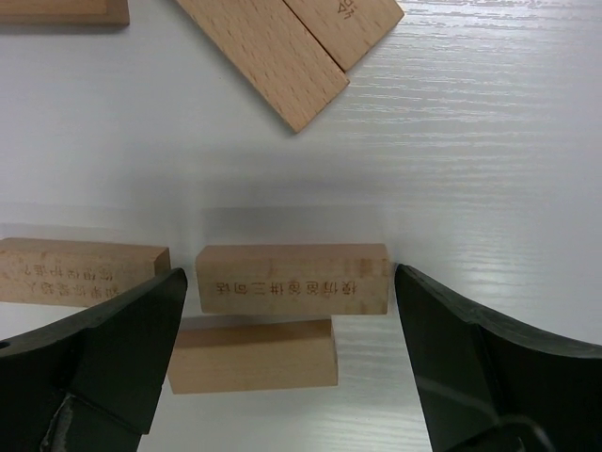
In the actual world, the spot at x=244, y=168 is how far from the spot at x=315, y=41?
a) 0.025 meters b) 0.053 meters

b

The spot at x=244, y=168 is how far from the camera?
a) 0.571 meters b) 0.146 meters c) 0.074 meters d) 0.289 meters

b

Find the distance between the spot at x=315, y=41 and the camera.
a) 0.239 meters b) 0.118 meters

b

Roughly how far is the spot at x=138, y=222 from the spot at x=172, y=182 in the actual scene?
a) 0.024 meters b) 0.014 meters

a

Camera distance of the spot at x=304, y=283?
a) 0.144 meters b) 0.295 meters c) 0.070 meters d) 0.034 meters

a

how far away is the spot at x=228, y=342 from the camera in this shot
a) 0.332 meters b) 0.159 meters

b

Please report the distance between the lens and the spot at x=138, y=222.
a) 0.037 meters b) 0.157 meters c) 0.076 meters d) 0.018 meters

b

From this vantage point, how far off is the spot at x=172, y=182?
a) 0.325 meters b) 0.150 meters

b

